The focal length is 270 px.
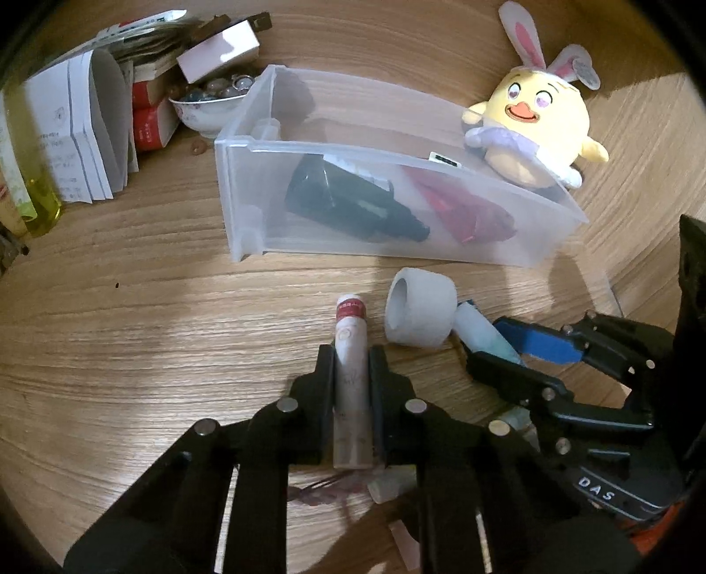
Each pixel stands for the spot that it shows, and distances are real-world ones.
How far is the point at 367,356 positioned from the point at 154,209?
0.18m

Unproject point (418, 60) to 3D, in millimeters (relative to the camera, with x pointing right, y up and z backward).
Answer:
(86, 291, -253)

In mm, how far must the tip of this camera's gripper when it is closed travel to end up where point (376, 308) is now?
35

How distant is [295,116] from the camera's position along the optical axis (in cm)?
21.8

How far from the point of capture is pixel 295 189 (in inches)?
4.57

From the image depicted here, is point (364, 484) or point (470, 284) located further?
point (470, 284)

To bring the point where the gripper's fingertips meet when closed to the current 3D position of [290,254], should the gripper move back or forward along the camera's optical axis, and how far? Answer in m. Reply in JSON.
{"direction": "forward", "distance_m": 0.031}

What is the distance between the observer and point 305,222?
0.455 feet

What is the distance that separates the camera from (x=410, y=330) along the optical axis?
0.390ft

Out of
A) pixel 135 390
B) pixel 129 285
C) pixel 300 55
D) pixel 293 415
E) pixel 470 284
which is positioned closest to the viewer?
pixel 293 415

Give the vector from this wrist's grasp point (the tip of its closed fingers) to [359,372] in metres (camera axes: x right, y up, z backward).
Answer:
(0.003, -0.001, 0.024)

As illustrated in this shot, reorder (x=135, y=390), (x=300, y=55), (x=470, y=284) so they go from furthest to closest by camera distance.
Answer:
1. (x=300, y=55)
2. (x=470, y=284)
3. (x=135, y=390)

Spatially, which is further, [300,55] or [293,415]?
[300,55]

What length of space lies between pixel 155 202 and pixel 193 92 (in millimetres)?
108

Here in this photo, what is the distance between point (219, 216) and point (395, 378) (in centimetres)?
15.3

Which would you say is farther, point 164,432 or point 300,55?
point 300,55

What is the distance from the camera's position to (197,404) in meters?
0.10

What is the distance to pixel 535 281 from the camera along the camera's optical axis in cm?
20.5

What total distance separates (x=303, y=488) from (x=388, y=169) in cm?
14.6

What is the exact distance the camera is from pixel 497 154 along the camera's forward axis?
25.6cm

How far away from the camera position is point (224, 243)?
0.509 ft

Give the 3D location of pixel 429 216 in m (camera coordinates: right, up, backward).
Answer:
(0.043, 0.039, -0.144)

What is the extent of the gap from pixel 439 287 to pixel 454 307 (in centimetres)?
1.2

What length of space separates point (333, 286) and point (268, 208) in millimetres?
58

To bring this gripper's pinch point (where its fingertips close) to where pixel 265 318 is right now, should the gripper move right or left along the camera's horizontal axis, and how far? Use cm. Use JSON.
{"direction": "left", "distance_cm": 4.5}

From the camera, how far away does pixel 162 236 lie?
147mm

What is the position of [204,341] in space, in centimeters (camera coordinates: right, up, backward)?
(-7.5, -2.8, -12.0)
